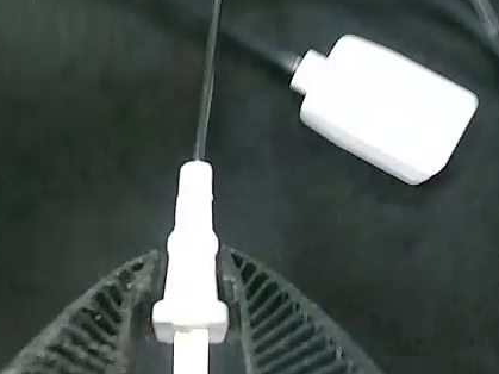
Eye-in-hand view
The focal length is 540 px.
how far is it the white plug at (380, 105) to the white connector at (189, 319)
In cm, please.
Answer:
9.6 cm
